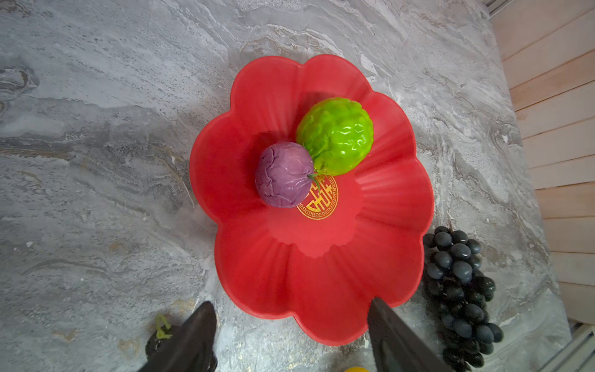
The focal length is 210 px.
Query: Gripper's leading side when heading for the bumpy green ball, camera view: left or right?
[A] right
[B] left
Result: [A] right
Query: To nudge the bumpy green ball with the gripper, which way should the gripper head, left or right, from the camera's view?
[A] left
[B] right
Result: [B] right
